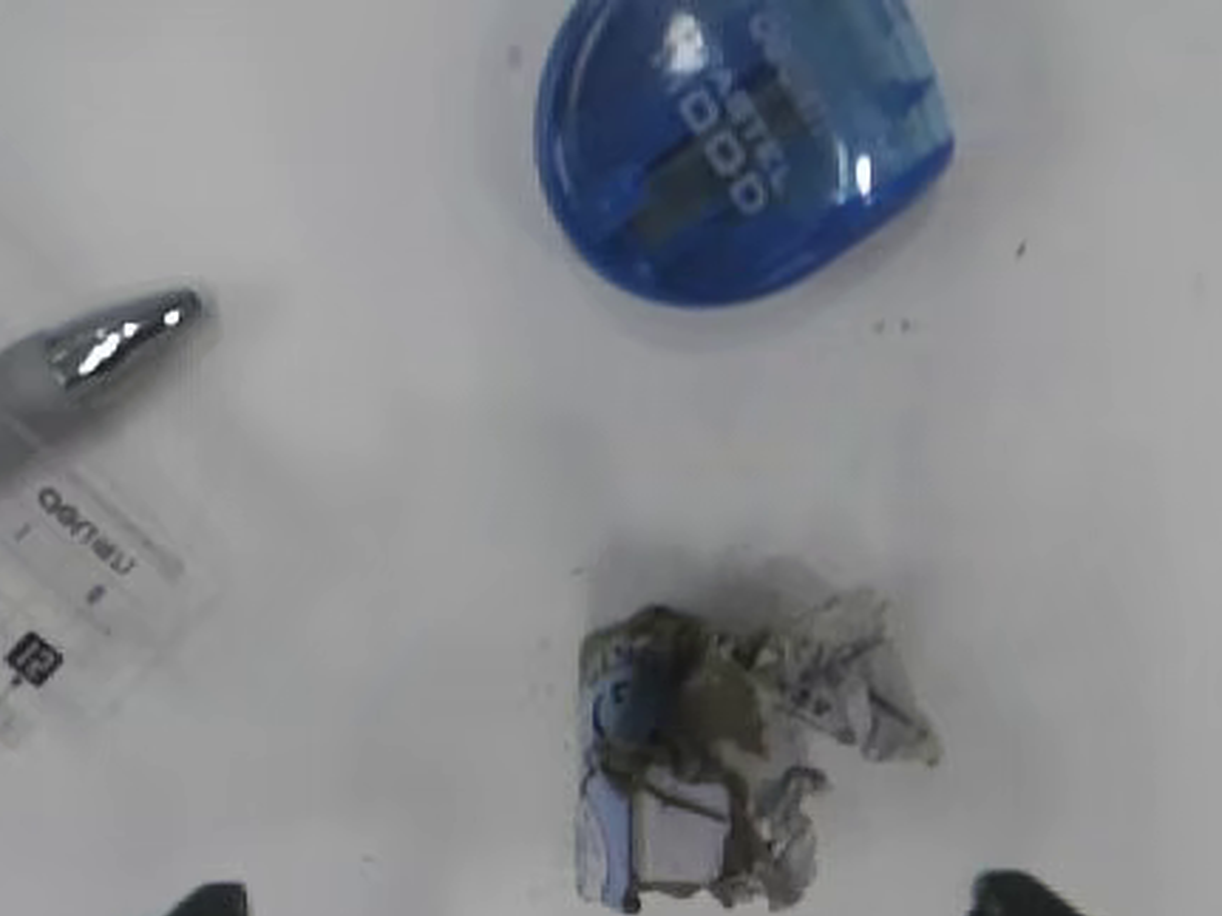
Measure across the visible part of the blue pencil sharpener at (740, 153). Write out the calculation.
Physical size ≈ 4.2 cm
Edge pixels: (537, 153), (951, 153)
Size in the image = 951 − 537 = 414 px
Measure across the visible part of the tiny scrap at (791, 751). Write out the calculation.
Physical size ≈ 4.0 cm
Edge pixels: (585, 769), (936, 740)
Size in the image = √((936 − 585)² + (769 − 740)²) = 352 px
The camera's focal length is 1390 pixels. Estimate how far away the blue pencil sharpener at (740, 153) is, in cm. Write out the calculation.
Depth = focal length × physical size / size in the image = 1390 × 4.2 / 414 = 14.1 cm
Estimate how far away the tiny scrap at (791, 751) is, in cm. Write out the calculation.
Depth = focal length × physical size / size in the image = 1390 × 4.0 / 352 = 15.8 cm
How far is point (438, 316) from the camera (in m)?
0.160
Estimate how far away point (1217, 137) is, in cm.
15.6
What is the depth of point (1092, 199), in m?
0.157
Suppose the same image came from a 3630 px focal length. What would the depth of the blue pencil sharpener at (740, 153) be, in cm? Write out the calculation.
Depth = focal length × physical size / size in the image = 3630 × 4.2 / 414 = 36.8 cm
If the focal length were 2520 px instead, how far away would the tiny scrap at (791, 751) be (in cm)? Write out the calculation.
Depth = focal length × physical size / size in the image = 2520 × 4.0 / 352 = 28.6 cm
